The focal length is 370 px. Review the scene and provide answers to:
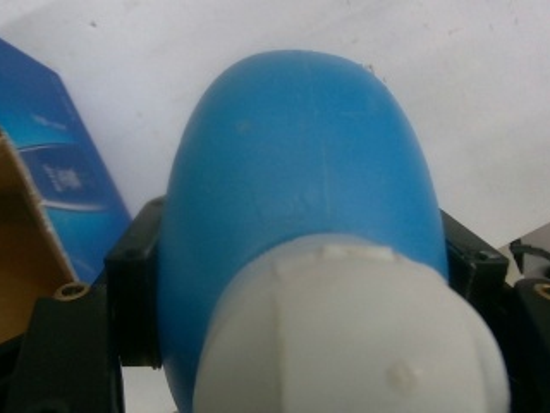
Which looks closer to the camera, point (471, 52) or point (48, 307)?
point (48, 307)

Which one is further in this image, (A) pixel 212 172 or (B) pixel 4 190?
(B) pixel 4 190

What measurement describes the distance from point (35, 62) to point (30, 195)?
0.129 m

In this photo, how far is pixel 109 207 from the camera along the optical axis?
0.344m

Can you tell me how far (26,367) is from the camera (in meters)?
0.060

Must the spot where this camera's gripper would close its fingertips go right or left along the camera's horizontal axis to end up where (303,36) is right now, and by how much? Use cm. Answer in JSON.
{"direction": "right", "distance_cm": 2.7}

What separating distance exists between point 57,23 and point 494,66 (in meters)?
0.462

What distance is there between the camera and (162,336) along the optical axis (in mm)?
87

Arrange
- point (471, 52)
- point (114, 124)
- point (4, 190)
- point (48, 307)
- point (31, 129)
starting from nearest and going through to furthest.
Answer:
point (48, 307), point (31, 129), point (4, 190), point (114, 124), point (471, 52)

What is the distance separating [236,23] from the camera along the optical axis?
0.384 m

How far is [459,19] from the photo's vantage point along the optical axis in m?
0.407

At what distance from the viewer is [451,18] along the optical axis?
406 millimetres

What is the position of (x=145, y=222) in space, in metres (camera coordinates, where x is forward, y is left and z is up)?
(0.102, 0.036, -0.005)

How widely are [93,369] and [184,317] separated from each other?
0.023 m

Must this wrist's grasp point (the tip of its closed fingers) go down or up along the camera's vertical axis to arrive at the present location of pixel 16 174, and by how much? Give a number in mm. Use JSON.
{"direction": "up", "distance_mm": 34}

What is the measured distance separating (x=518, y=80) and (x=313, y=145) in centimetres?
43.6

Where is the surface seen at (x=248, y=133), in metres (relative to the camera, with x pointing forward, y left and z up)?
(0.089, 0.006, 0.017)

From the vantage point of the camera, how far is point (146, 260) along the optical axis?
85 mm

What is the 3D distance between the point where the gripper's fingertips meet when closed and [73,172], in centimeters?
25.4

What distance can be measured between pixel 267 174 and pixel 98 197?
29.5cm

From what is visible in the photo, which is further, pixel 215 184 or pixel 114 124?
pixel 114 124

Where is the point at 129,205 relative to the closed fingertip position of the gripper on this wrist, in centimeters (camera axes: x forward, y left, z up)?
(27.7, 15.8, 0.9)

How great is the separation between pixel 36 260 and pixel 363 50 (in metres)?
0.394

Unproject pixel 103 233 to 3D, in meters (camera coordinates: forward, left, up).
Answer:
(0.306, 0.145, -0.023)

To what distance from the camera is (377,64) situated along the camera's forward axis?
15.84 inches

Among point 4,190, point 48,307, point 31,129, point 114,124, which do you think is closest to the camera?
point 48,307

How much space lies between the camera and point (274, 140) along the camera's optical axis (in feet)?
0.286
